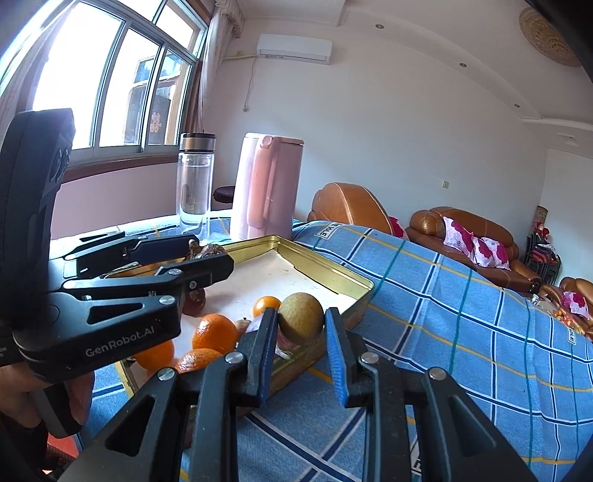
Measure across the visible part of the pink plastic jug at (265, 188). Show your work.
Physical span ≈ 12.5 cm
Edges: (235, 185), (296, 193)
Span in pixels = √((296 - 235)² + (193 - 185)²) = 62 px
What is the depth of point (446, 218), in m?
2.15
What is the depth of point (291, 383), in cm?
18.7
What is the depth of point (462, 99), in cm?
184.2
